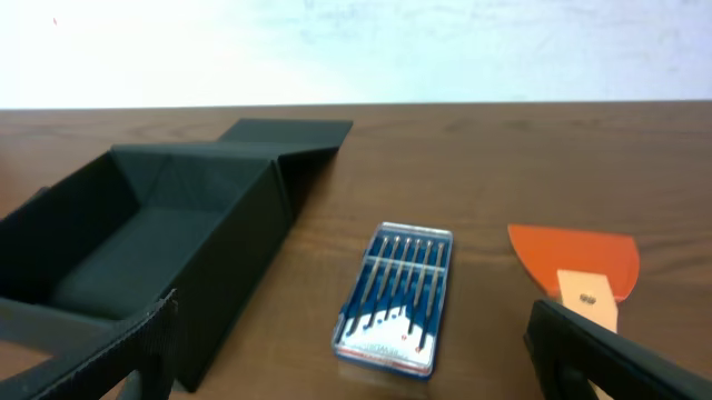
the blue case at column 389, row 342 offset above or below gripper aim (wrist camera) ... down: 13 centimeters
L/R of the blue case at column 389, row 342 w.r.t. gripper ... right
hand lateral shift for the orange blade at column 552, row 249 ... right: 17 centimeters
the blue case at column 389, row 342 depth along approach from the jaw tips ... 12 centimeters
